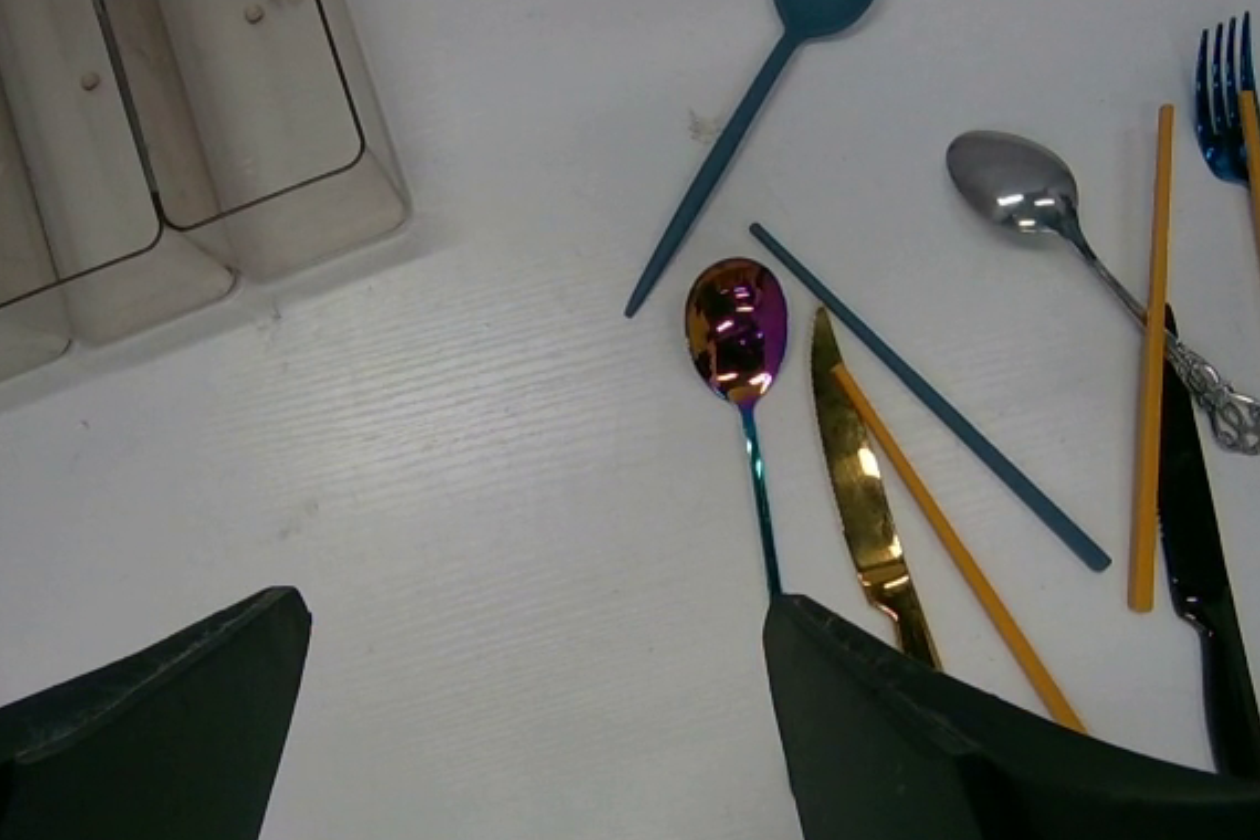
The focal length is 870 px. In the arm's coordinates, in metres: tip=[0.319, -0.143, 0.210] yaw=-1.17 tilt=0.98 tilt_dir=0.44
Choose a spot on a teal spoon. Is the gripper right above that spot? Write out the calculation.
Teal spoon: pixel (823, 1)
Where the gripper would land: (586, 603)
Gap right in the image ≈ 0.094 m
Gap up in the image ≈ 0.232 m
Image right, in the arm's axes = (cos(yaw), sin(yaw)) = (cos(-1.17), sin(-1.17)) = (0.390, -0.921)
Image up, in the arm's axes = (-sin(yaw), cos(yaw)) = (0.921, 0.390)
Move = gap right × image right + gap up × image up = 0.094 × (0.390, -0.921) + 0.232 × (0.921, 0.390) = (0.250, 0.004) m
Target = tip + move = (0.319, -0.143) + (0.250, 0.004) = (0.569, -0.139) m
Distance to move = √(0.250² + 0.004²) = 0.250 m
Lined up (within 0.02 m)? 0.250 ≥ 0.02, so no
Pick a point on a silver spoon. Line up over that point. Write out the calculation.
Silver spoon: pixel (1009, 177)
Where the gripper would land: (586, 603)
Gap right in the image ≈ 0.159 m
Gap up in the image ≈ 0.158 m
Image right, in the arm's axes = (cos(yaw), sin(yaw)) = (cos(-1.17), sin(-1.17)) = (0.390, -0.921)
Image up, in the arm's axes = (-sin(yaw), cos(yaw)) = (0.921, 0.390)
Move = gap right × image right + gap up × image up = 0.159 × (0.390, -0.921) + 0.158 × (0.921, 0.390) = (0.208, -0.085) m
Target = tip + move = (0.319, -0.143) + (0.208, -0.085) = (0.527, -0.228) m
Distance to move = √(0.208² + (-0.085)²) = 0.225 m
Lined up before moving (within 0.02 m)? 0.225 ≥ 0.02, so no
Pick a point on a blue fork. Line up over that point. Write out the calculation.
Blue fork: pixel (1216, 78)
Where the gripper would land: (586, 603)
Gap right in the image ≈ 0.241 m
Gap up in the image ≈ 0.199 m
Image right, in the arm's axes = (cos(yaw), sin(yaw)) = (cos(-1.17), sin(-1.17)) = (0.390, -0.921)
Image up, in the arm's axes = (-sin(yaw), cos(yaw)) = (0.921, 0.390)
Move = gap right × image right + gap up × image up = 0.241 × (0.390, -0.921) + 0.199 × (0.921, 0.390) = (0.277, -0.144) m
Target = tip + move = (0.319, -0.143) + (0.277, -0.144) = (0.596, -0.287) m
Distance to move = √(0.277² + (-0.144)²) = 0.312 m
Lined up before moving (within 0.02 m)? 0.312 ≥ 0.02, so no
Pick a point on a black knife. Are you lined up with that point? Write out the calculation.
Black knife: pixel (1201, 591)
Where the gripper would land: (586, 603)
Gap right in the image ≈ 0.228 m
Gap up in the image ≈ 0.004 m
Image right, in the arm's axes = (cos(yaw), sin(yaw)) = (cos(-1.17), sin(-1.17)) = (0.390, -0.921)
Image up, in the arm's axes = (-sin(yaw), cos(yaw)) = (0.921, 0.390)
Move = gap right × image right + gap up × image up = 0.228 × (0.390, -0.921) + 0.004 × (0.921, 0.390) = (0.093, -0.208) m
Target = tip + move = (0.319, -0.143) + (0.093, -0.208) = (0.412, -0.351) m
Distance to move = √(0.093² + (-0.208)²) = 0.228 m
Lined up (within 0.02 m)? 0.228 ≥ 0.02, so no
